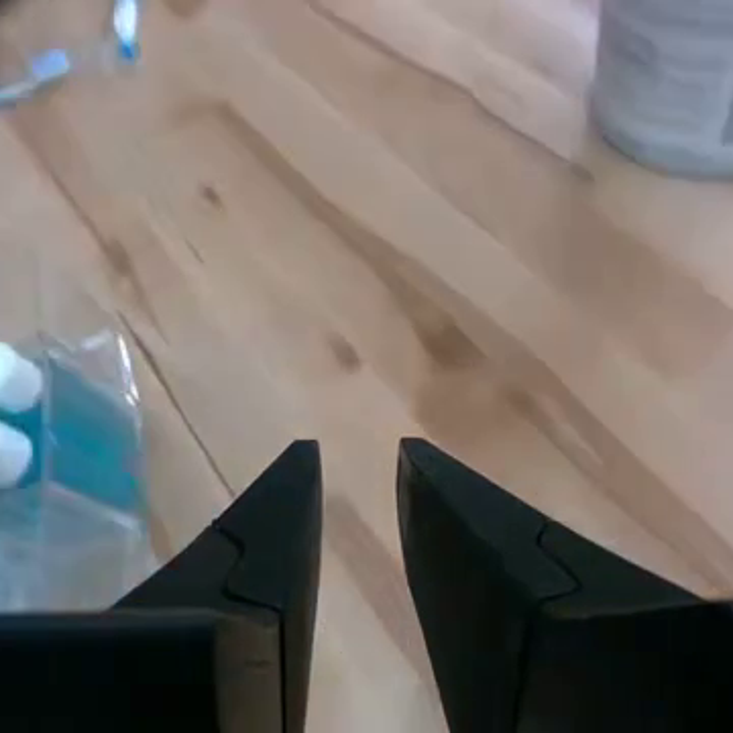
<question>How far does the white cylinder sit to either side of the jaws? I need it in centimeters.</question>
<answer>Right: 15.1 cm.</answer>
<question>If we only count the gripper's forward direction, how far is the white cylinder from the fingertips? I need it in centimeters.</question>
<answer>About 18.4 cm.</answer>
